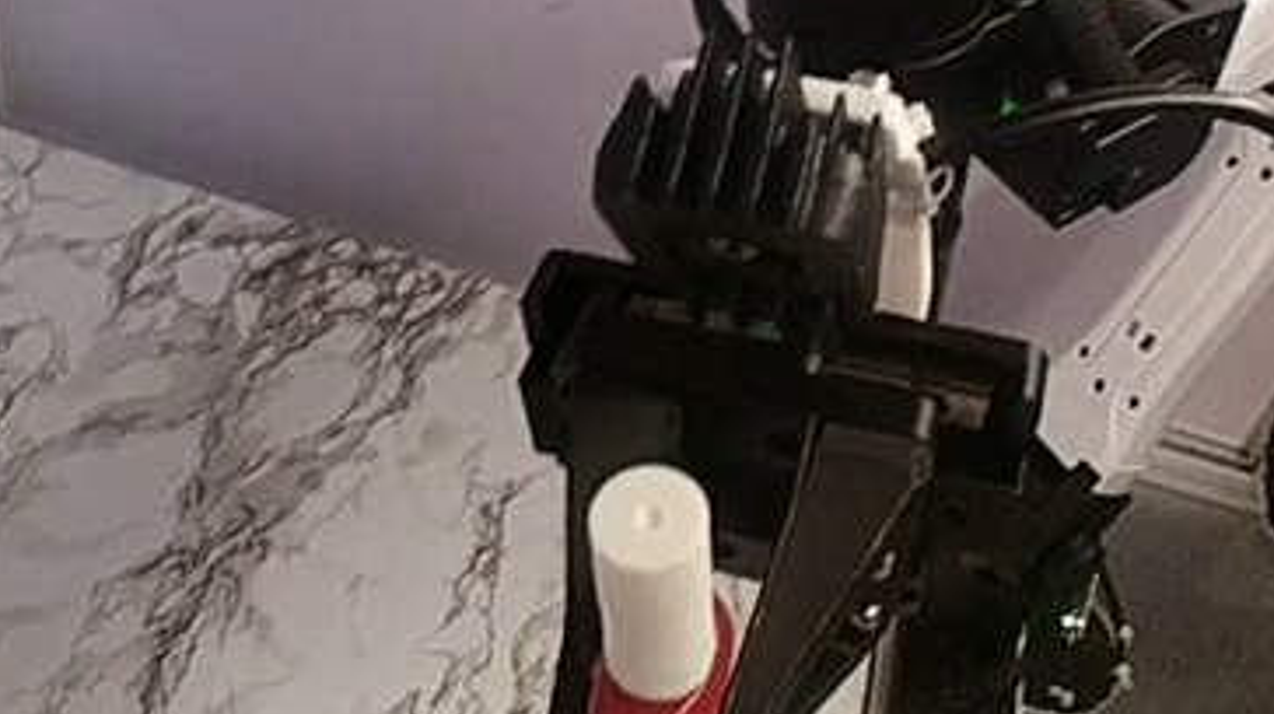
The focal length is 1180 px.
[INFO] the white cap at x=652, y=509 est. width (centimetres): 1.5
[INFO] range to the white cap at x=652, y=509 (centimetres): 14.6
